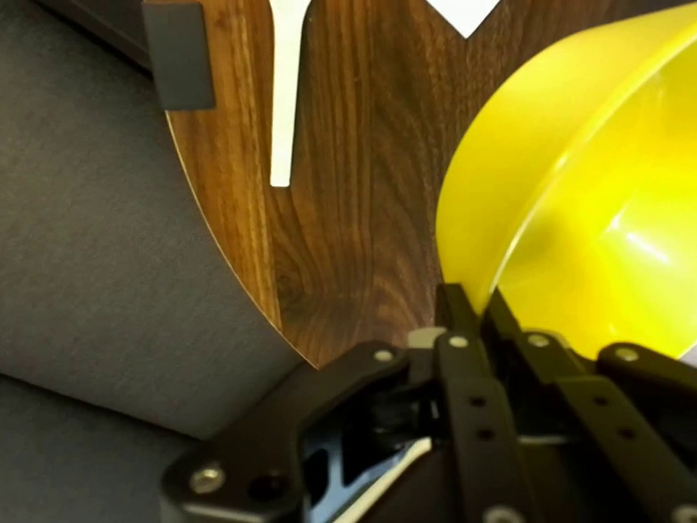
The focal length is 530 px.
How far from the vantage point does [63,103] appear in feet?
2.898

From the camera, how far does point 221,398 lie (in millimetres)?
1285

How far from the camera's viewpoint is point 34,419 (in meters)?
1.110

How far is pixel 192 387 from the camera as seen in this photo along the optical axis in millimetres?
1245

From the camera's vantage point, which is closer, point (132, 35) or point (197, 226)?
point (197, 226)

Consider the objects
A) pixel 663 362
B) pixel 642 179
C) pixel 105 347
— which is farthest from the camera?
pixel 105 347

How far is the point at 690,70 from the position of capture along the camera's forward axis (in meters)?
0.194

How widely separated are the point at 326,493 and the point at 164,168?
933 millimetres

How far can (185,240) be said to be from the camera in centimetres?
103.2

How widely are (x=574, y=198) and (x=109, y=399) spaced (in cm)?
121.2

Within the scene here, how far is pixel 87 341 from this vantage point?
1.114m

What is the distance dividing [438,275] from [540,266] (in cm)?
12.7

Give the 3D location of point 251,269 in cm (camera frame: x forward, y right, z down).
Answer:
(34.1, -6.1, 0.5)

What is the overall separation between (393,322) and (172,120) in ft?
0.661

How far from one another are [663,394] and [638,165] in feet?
0.503

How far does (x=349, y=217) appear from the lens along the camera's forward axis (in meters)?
0.332

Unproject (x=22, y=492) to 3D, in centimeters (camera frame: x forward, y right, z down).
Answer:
(103.5, -61.8, 43.8)

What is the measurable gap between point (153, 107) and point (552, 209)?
2.938 feet

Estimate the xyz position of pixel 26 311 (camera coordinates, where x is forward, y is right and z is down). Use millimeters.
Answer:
(1053, -619, 97)

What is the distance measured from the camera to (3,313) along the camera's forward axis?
3.436ft

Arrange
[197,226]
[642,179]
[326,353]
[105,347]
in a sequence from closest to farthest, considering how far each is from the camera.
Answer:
[642,179]
[326,353]
[197,226]
[105,347]

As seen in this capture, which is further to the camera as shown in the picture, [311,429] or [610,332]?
[610,332]
